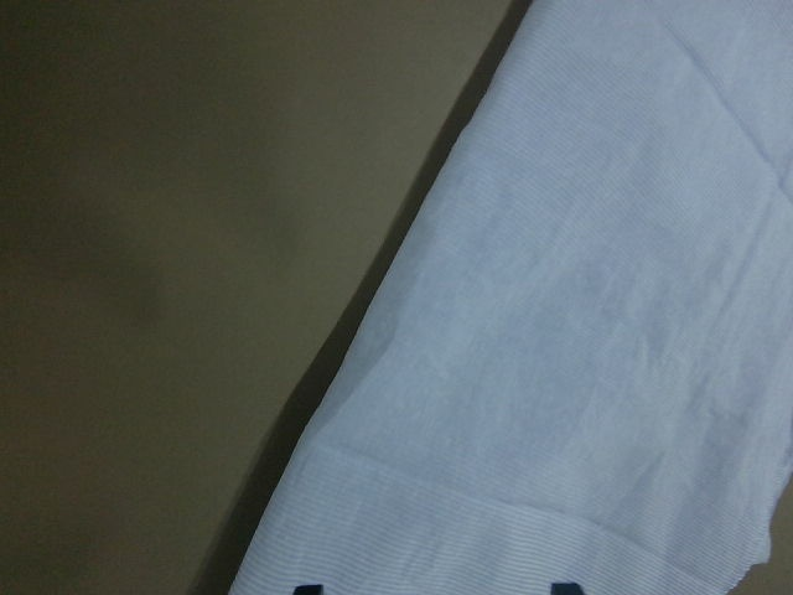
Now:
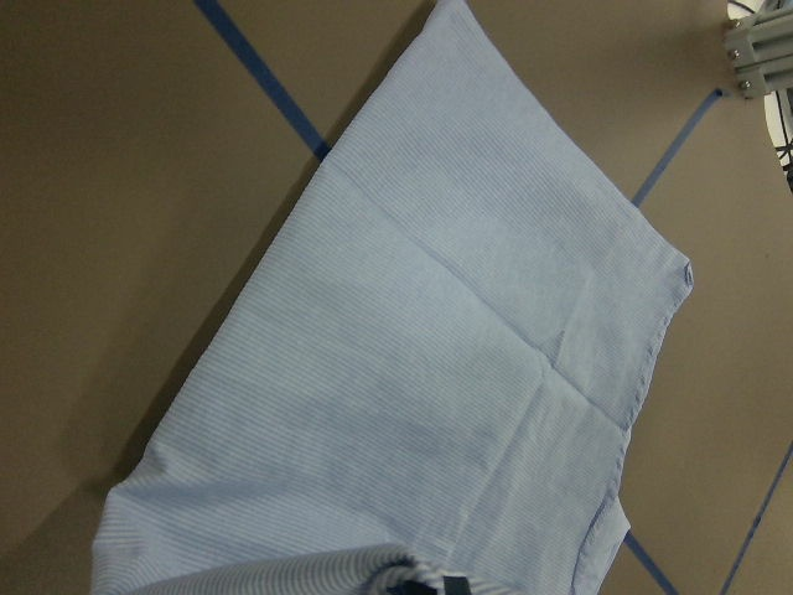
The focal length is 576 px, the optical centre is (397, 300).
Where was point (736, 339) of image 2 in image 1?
out of view
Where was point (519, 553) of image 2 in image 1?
[751, 372]
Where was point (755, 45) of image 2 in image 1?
out of view
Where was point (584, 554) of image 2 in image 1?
out of view
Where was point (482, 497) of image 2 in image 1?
[720, 313]
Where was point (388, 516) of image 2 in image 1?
[636, 331]
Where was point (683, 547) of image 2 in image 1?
out of view
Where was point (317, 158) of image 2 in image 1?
out of view
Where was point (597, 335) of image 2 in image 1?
out of view
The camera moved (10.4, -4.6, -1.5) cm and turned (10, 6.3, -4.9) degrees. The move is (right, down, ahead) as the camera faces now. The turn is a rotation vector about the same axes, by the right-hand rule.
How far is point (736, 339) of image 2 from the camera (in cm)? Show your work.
Same point in image 1: out of view, so can't triangulate
Estimated depth: about 57.5 cm
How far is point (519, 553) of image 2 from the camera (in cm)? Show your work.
Same point in image 1: (751, 372)
Lens distortion: small
Without the rotation = (751, 372) rotated by (-10, -6.3, 4.9) degrees = (670, 497)
Disparity in x = 670 - 519 = 151 px
Pixels from centre = 670 - 397 = 273 px
Depth = (focal length * move right - pixels from centre * move ahead) / disparity = (576 * 10.4 - 273 * (-1.5)) / 151 = (5990.4 - (-409.5)) / 151 = 6399.9 / 151 = 42.4 cm
